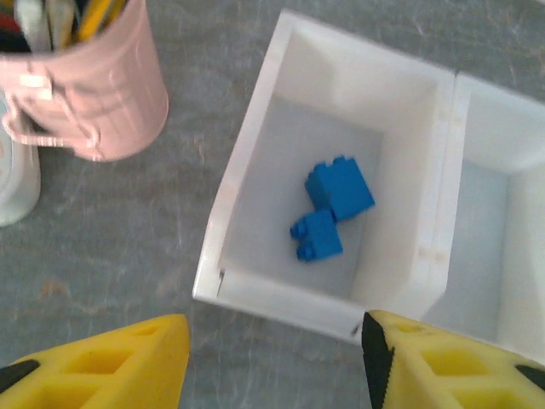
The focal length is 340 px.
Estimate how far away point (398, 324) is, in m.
0.081
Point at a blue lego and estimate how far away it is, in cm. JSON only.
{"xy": [315, 230], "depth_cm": 22.4}
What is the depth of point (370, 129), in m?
0.284
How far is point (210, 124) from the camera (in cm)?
26.7
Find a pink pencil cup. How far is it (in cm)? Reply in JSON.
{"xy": [97, 95], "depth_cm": 17.8}
